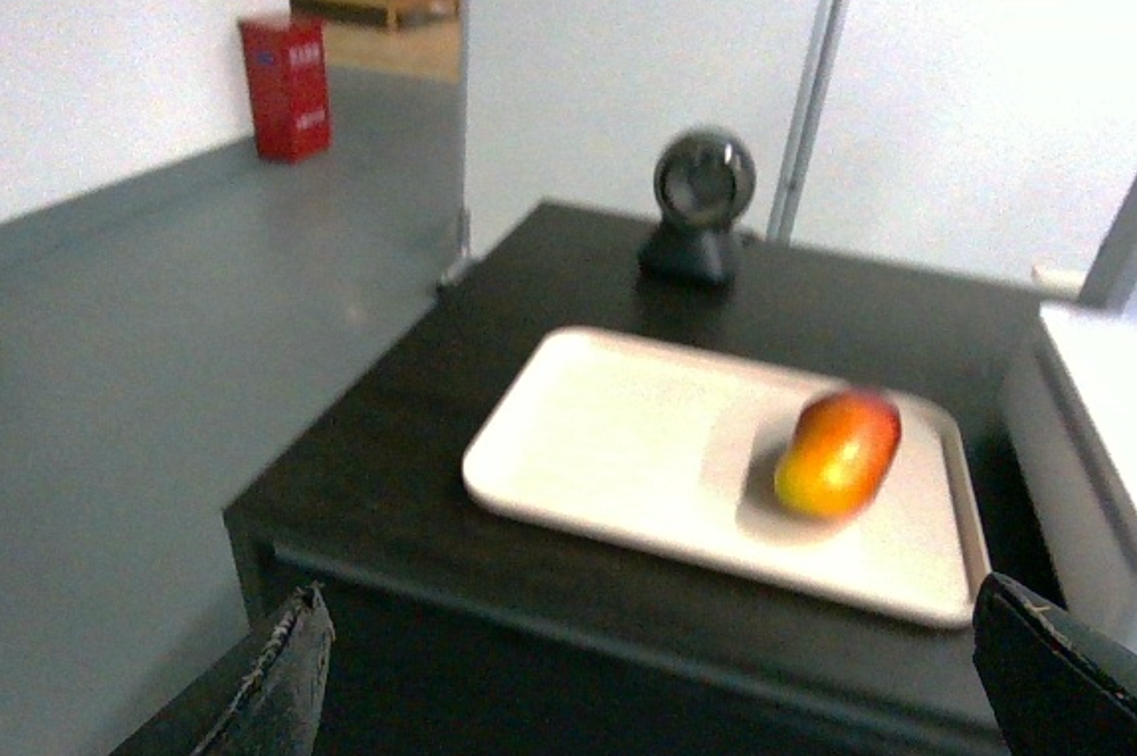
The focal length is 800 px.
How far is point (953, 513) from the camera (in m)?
0.488
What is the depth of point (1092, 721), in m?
0.080
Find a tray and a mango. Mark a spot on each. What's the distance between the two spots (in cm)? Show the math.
Tray: pixel (619, 434), depth ≈ 53.1 cm
Mango: pixel (838, 456), depth ≈ 45.0 cm
Offset across the image ≈ 12.0 cm
Depth offset = 53.1 - 45.0 = 8.1 cm
Straight-line distance = √(offset across the image² + depth offset²) = √(12.0² + 8.1²) = 14.5 cm
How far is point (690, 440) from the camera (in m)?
0.533
